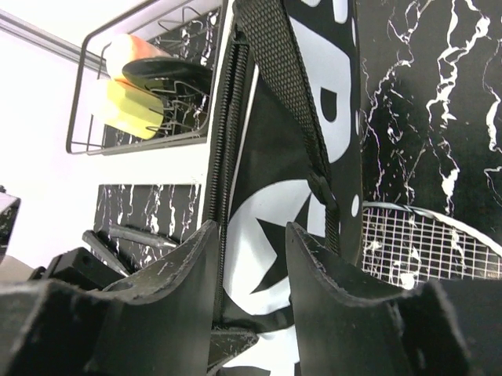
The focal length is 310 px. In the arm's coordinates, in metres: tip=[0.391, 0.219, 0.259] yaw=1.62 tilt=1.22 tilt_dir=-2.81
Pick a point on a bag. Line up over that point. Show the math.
Bag: pixel (285, 160)
Where the gripper would land: (389, 251)
Gap right in the image ≈ 0.011 m (measured in the arm's xy plane; from this camera angle, the point appears left of the landing spot)
Gap up in the image ≈ 0.039 m
Image right, in the arm's axes = (cos(yaw), sin(yaw)) = (cos(1.62), sin(1.62)) = (-0.049, 0.999)
Image up, in the arm's axes = (-sin(yaw), cos(yaw)) = (-0.999, -0.049)
Move = gap right × image right + gap up × image up = 0.011 × (-0.049, 0.999) + 0.039 × (-0.999, -0.049) = (-0.040, 0.009) m
New position = tip + move = (0.391, 0.219) + (-0.040, 0.009) = (0.351, 0.228) m
Distance to move = √((-0.040)² + 0.009²) = 0.041 m
Lined up before the move (within 0.02 m)? 0.041 ≥ 0.02, so no
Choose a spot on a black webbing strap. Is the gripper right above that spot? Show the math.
Black webbing strap: pixel (263, 23)
Where the gripper would land: (389, 251)
Gap right in the image ≈ 0.033 m (measured in the arm's xy plane; from this camera angle, the point appears left of the landing spot)
Gap up in the image ≈ 0.081 m
Image right, in the arm's axes = (cos(yaw), sin(yaw)) = (cos(1.62), sin(1.62)) = (-0.049, 0.999)
Image up, in the arm's axes = (-sin(yaw), cos(yaw)) = (-0.999, -0.049)
Move = gap right × image right + gap up × image up = 0.033 × (-0.049, 0.999) + 0.081 × (-0.999, -0.049) = (-0.083, 0.029) m
New position = tip + move = (0.391, 0.219) + (-0.083, 0.029) = (0.308, 0.248) m
Distance to move = √((-0.083)² + 0.029²) = 0.088 m
Lined up (within 0.02 m)? 0.088 ≥ 0.02, so no
